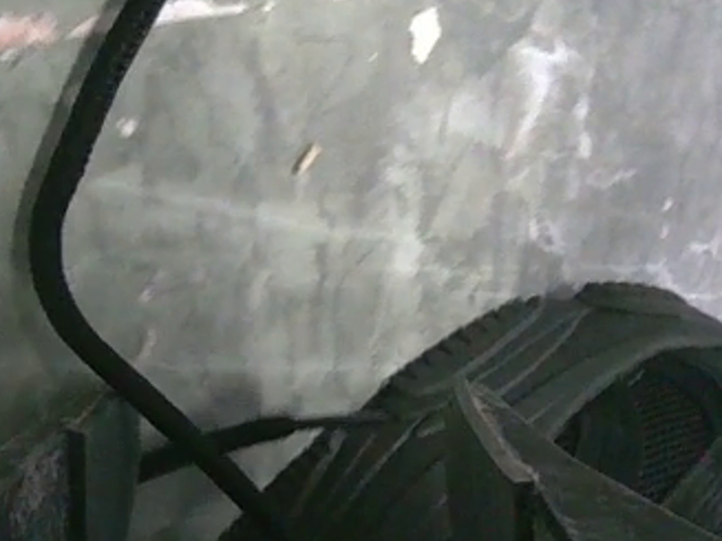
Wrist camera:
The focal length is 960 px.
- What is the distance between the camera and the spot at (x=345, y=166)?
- 158mm
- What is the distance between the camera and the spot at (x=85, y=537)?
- 122mm
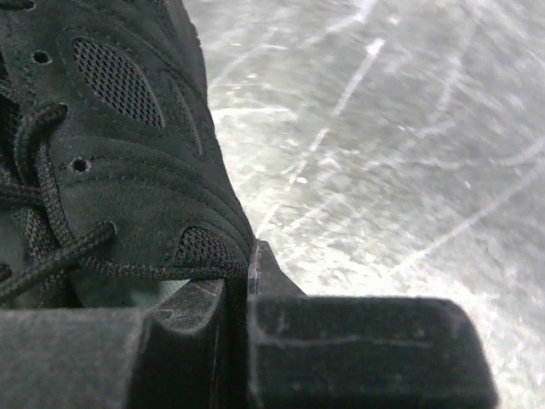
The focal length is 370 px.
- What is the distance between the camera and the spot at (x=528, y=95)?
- 397mm
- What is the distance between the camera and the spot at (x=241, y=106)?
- 410mm
